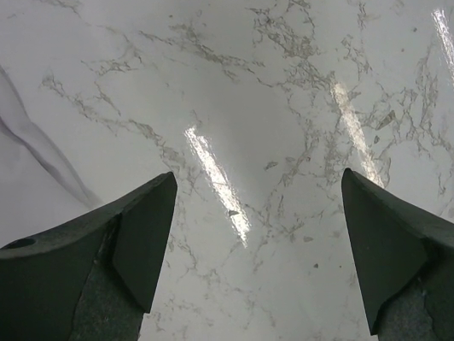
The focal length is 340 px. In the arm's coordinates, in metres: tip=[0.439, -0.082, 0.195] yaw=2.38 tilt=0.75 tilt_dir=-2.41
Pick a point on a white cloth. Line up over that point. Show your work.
White cloth: pixel (35, 191)
Going straight down, the gripper lands at: (247, 131)
Offset right in the picture ≈ -0.194 m
Offset up in the picture ≈ -0.049 m
Picture right, in the arm's axes = (cos(yaw), sin(yaw)) = (cos(2.38), sin(2.38)) = (-0.724, 0.690)
Picture up, in the arm's axes = (-sin(yaw), cos(yaw)) = (-0.690, -0.724)
Move = offset right * picture right + offset up * picture up = -0.194 * (-0.724, 0.690) + (-0.049) * (-0.690, -0.724) = (0.174, -0.098) m
New position = tip + move = (0.439, -0.082) + (0.174, -0.098) = (0.613, -0.180) m
Length of the move = sqrt(0.174^2 + (-0.098)^2) = 0.200 m
Already lined up (within 0.02 m)? 0.200 >= 0.02, so no
